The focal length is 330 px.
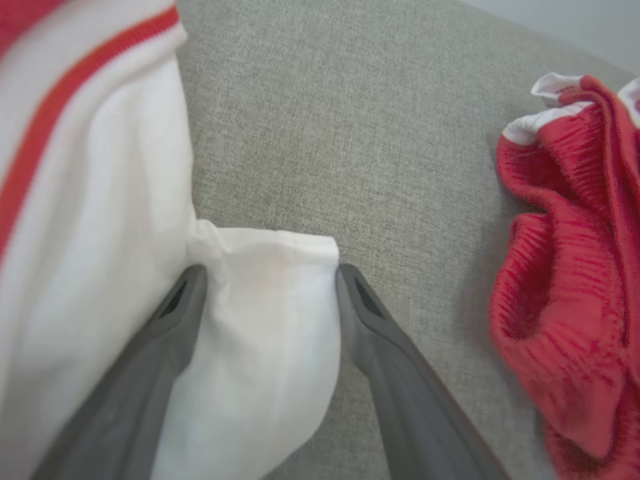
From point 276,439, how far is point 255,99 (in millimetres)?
112

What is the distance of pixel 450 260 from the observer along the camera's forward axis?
4.79 inches

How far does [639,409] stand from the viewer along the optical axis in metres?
0.090

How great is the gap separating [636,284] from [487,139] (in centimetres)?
7.9

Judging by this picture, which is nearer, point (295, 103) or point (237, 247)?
point (237, 247)

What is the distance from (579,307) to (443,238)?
1.75 inches

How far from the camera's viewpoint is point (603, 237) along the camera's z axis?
0.340 feet

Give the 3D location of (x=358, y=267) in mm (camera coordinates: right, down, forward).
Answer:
(12, 9, 110)

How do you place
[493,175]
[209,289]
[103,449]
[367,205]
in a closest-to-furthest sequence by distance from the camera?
[103,449] < [209,289] < [367,205] < [493,175]

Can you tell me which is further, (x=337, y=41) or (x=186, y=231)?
(x=337, y=41)

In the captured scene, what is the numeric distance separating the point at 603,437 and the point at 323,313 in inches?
3.16

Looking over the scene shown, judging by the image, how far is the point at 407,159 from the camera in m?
0.132

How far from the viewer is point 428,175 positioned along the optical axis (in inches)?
5.19

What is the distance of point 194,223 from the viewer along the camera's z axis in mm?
96

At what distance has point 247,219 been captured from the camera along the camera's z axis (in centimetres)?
10.3

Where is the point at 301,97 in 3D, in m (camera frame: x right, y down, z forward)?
(-0.007, -0.056, 0.127)

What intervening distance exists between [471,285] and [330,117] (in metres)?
0.080

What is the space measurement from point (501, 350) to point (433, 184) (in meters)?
0.064

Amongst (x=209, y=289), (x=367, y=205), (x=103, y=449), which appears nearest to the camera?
(x=103, y=449)

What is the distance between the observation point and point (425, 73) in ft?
0.507

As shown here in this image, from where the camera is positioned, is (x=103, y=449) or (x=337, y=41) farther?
(x=337, y=41)

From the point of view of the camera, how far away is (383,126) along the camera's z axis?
134 millimetres

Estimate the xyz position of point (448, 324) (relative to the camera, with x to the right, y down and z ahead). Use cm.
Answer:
(4.2, 2.8, 11.3)
